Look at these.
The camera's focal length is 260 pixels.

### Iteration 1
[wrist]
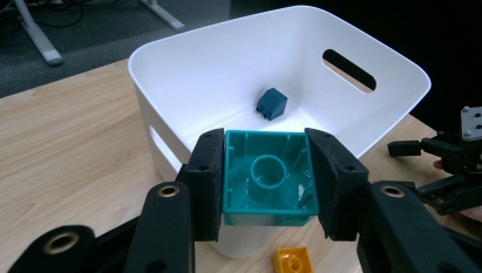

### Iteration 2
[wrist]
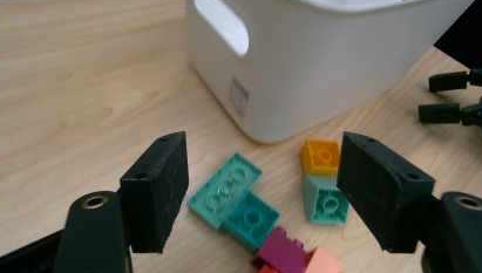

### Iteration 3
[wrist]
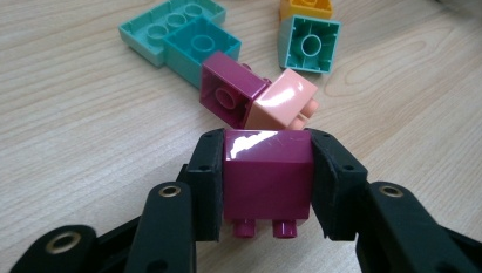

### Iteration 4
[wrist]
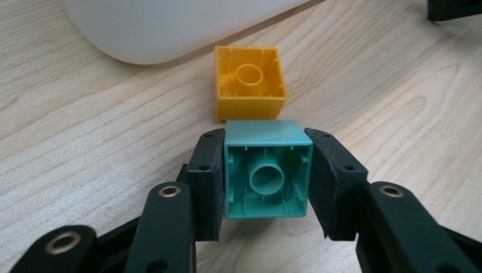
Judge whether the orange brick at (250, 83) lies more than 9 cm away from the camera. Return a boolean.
True
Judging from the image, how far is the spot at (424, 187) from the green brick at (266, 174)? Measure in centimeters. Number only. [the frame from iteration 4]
9.5
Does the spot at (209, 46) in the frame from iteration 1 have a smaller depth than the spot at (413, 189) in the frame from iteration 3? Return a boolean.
False
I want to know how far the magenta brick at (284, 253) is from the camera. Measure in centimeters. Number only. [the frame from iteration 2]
17.2
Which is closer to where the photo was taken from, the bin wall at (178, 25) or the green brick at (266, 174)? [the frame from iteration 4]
green brick
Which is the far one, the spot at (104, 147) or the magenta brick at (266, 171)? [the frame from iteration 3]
spot at (104, 147)
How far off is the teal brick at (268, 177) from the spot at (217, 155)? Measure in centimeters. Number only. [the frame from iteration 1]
2.7
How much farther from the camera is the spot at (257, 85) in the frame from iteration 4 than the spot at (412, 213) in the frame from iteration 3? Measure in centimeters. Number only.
5.9
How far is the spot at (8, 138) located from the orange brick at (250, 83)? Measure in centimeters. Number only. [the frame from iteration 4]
11.2
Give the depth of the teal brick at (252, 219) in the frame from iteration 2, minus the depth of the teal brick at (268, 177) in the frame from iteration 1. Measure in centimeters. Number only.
9.5
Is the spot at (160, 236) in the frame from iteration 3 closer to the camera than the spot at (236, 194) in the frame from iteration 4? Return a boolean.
True
